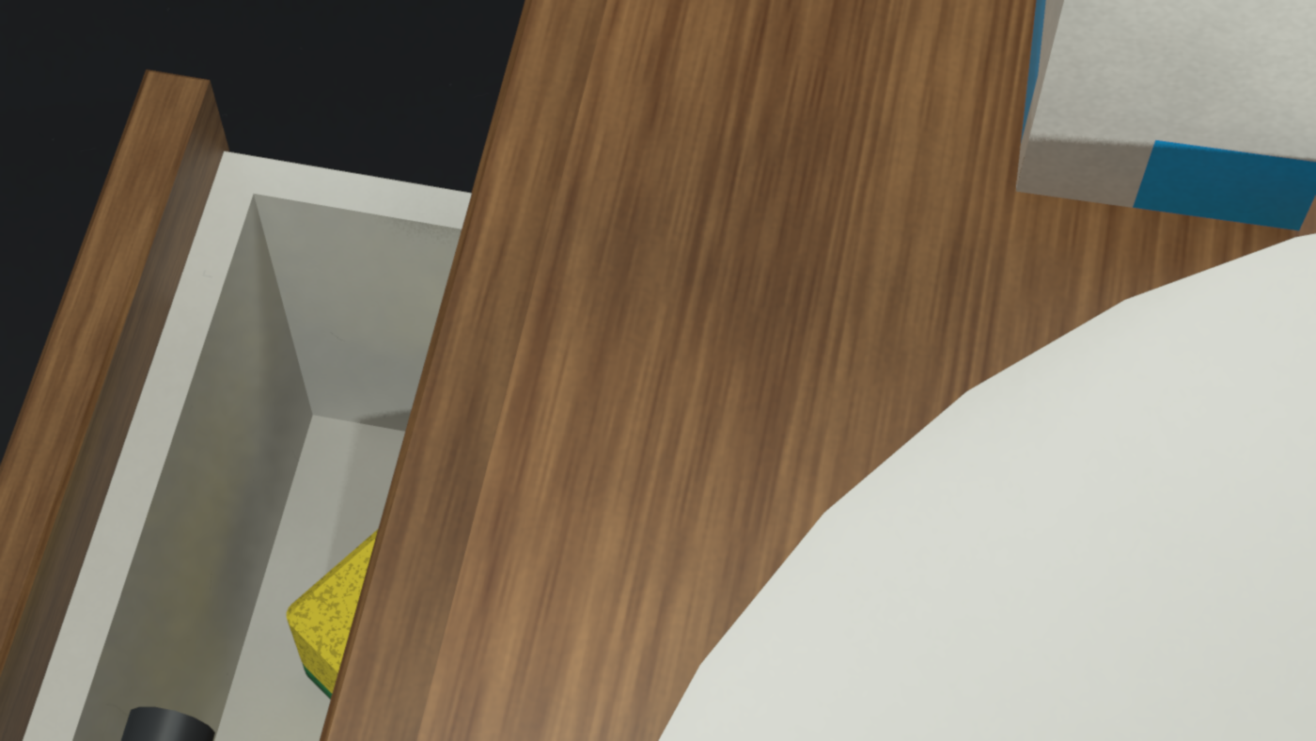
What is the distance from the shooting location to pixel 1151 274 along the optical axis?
24.4 cm

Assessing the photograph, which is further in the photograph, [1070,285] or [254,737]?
[254,737]

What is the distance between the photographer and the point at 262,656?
1.613 ft

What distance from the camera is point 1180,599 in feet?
0.704

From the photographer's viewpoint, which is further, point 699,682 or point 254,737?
point 254,737

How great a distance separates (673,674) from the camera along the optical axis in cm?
22.2

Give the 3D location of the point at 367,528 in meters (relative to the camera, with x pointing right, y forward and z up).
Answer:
(-0.062, 0.506, -0.034)

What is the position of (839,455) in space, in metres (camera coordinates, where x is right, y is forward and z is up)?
(0.018, 0.233, -0.008)

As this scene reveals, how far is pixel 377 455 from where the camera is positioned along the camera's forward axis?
20.24 inches

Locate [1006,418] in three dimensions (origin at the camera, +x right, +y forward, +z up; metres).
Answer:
(0.032, 0.219, -0.004)

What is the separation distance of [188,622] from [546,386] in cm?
22.9

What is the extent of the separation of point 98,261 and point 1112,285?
8.63 inches

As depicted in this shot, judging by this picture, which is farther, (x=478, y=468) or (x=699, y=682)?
(x=478, y=468)

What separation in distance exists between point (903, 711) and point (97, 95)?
81.9 centimetres

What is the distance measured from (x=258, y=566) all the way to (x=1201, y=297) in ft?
1.000

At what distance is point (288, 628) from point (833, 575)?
30.1 centimetres

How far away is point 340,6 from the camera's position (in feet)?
3.114

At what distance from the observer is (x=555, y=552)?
22.8 centimetres

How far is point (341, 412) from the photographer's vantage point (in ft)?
1.689

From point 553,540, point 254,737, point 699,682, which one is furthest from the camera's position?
point 254,737

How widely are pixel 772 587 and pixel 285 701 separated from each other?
294 mm

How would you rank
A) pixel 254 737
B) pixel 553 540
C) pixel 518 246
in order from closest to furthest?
pixel 553 540 < pixel 518 246 < pixel 254 737

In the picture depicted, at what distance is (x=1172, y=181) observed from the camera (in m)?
0.241
